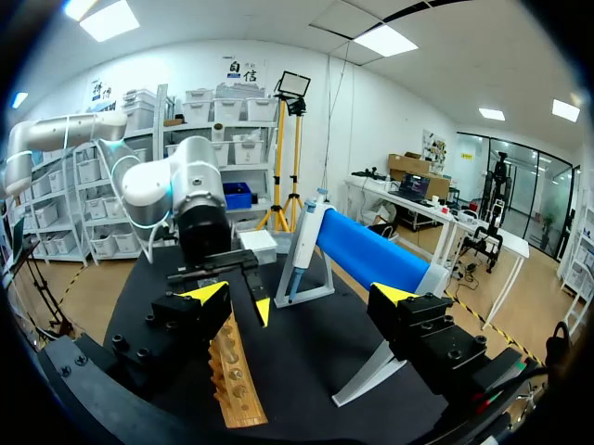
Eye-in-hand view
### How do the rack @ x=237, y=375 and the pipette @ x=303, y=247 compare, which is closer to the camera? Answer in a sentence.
The nearer to the camera, of the rack @ x=237, y=375 and the pipette @ x=303, y=247, is the rack.

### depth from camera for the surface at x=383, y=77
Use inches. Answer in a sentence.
The surface at x=383, y=77 appears at a camera distance of 99.5 in.

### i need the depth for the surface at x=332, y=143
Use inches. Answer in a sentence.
From the viewpoint of this photo, the surface at x=332, y=143 is 102.3 in away.

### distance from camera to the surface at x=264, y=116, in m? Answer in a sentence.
Seen from the camera, the surface at x=264, y=116 lies at a depth of 1.671 m.

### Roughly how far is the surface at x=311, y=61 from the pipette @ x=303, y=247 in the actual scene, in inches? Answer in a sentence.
distance from the surface at x=311, y=61 to the pipette @ x=303, y=247 is roughly 109.6 in

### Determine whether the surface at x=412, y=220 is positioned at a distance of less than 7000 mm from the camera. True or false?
True

